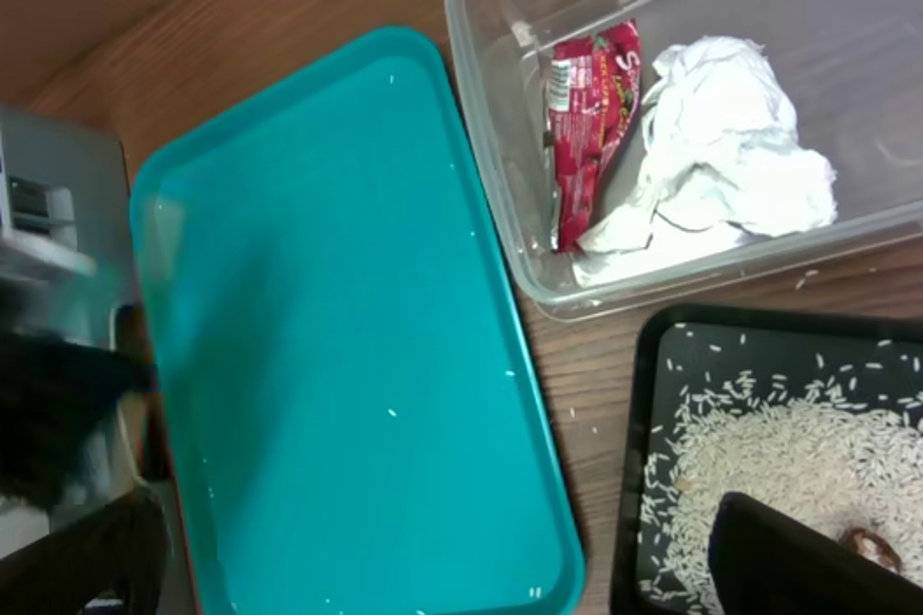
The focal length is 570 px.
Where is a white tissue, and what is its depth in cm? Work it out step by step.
Position in the image: (731, 172)
Edge pixels: (690, 46), (709, 229)
Size in pixels = √((709 − 690)² + (229 − 46)²) = 184 px
Actual size ≈ 9.6 cm
Distance = focal length × actual size ÷ size in pixels = 570 × 9.6 ÷ 184 = 29.7 cm
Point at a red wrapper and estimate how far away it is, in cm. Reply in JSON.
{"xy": [594, 63], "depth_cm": 33.2}
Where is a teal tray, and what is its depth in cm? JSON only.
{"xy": [377, 507], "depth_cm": 39.8}
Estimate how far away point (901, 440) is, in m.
0.282
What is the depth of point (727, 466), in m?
0.312
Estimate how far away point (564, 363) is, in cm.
35.4
